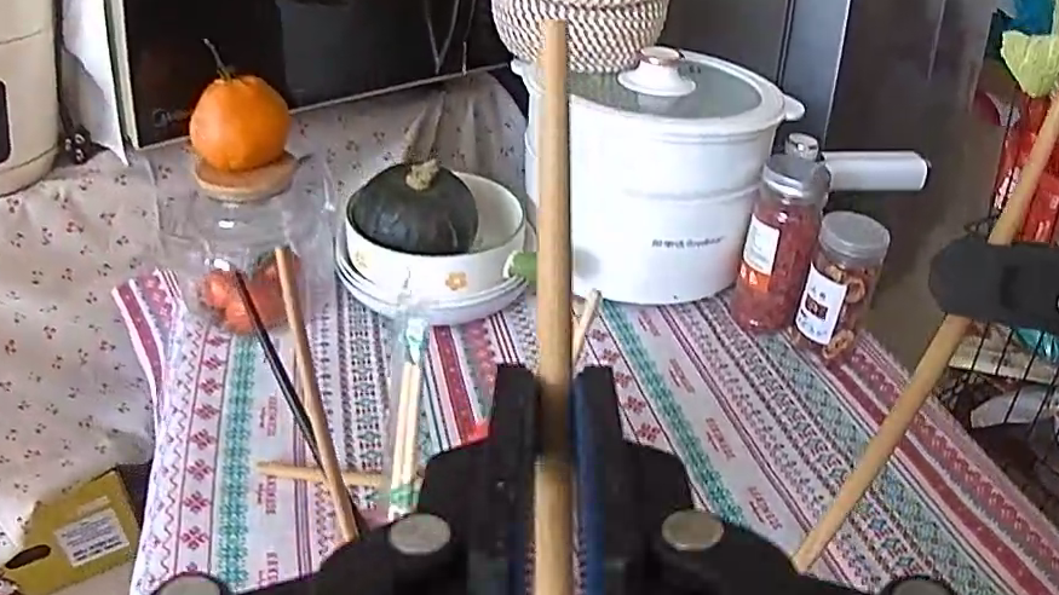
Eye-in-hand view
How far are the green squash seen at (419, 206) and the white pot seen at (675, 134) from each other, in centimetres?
20.7 centimetres
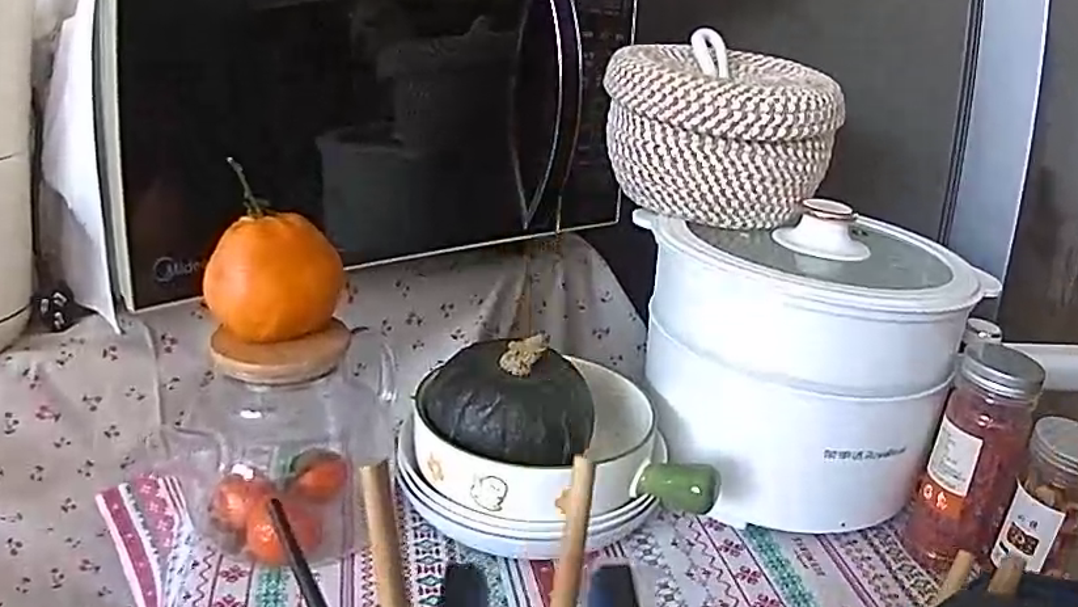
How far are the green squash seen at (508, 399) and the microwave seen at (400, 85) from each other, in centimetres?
25.7 centimetres
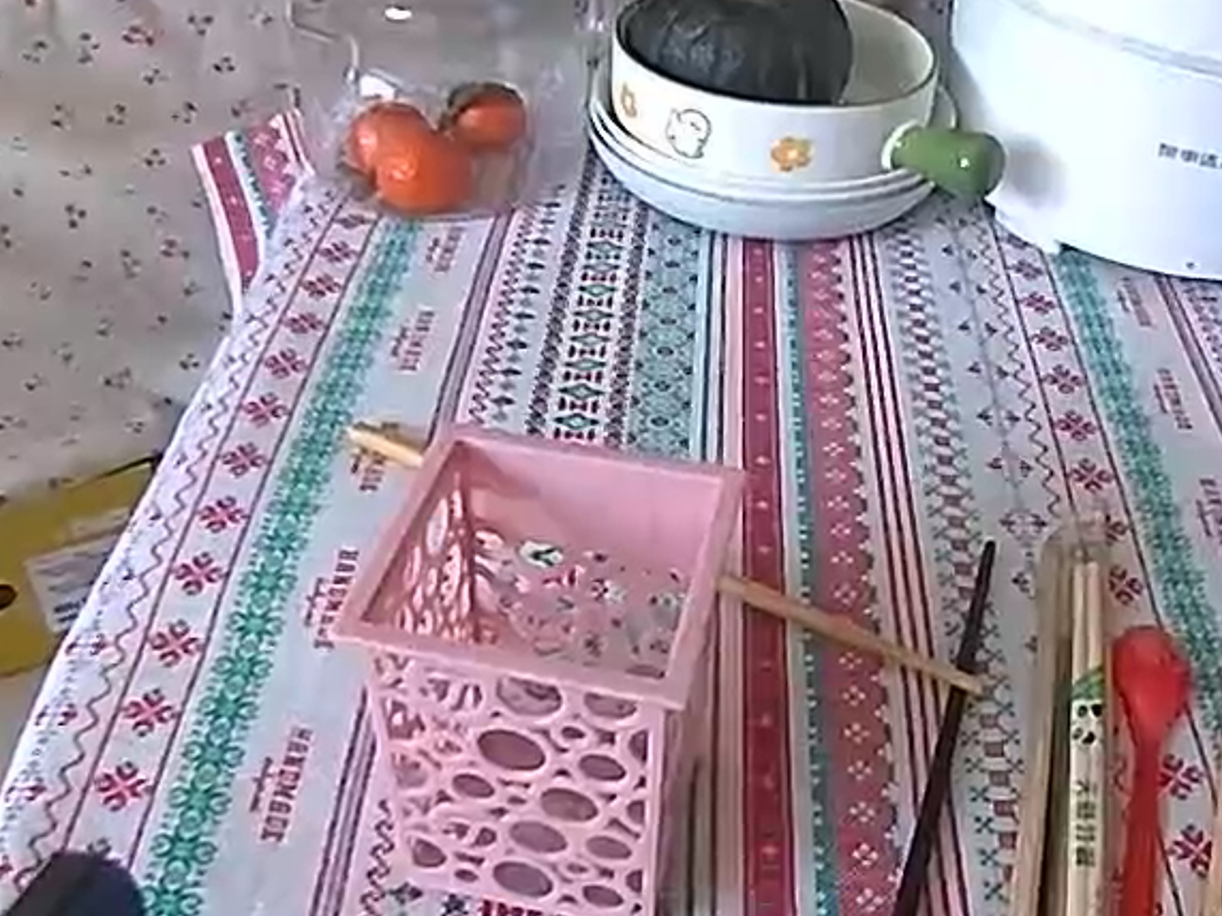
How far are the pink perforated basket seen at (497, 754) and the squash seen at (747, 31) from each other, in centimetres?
37.0 centimetres
